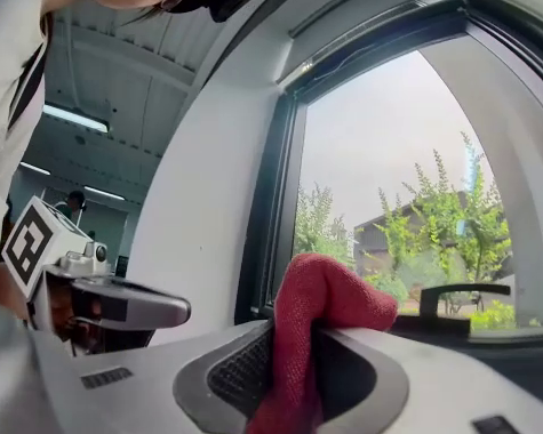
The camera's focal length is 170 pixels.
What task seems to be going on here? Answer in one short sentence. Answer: A gripper is holding a red cloth near a window, perhaps to wipe it.
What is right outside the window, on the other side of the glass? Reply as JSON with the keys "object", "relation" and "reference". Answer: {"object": "green bushes", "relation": "outside", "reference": "window"}
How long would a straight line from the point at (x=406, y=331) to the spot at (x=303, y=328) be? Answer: approx. 20.6 centimetres
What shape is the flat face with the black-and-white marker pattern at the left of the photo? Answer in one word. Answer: Square
